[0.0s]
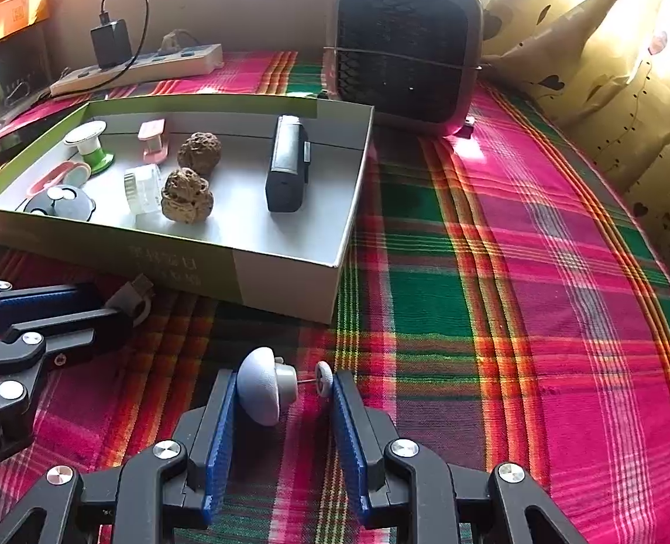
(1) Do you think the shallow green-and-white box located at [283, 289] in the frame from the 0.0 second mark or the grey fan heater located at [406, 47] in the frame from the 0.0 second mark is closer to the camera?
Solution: shallow green-and-white box
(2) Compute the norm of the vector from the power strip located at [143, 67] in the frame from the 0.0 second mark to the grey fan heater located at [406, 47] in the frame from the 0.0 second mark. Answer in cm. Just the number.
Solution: 33.6
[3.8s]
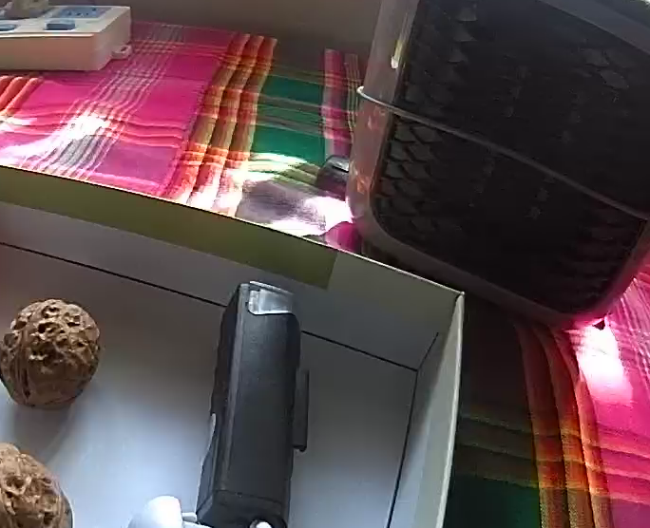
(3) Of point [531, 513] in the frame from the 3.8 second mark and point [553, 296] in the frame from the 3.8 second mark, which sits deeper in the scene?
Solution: point [553, 296] in the frame from the 3.8 second mark
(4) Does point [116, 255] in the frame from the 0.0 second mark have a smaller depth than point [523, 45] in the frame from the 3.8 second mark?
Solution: Yep.
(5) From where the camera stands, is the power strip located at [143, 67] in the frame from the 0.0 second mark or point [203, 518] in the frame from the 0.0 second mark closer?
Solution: point [203, 518] in the frame from the 0.0 second mark
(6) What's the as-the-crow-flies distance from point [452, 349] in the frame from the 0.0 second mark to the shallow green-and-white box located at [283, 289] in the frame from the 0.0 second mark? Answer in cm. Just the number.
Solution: 7.5
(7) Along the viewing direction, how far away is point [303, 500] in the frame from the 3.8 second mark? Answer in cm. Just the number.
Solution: 14.1
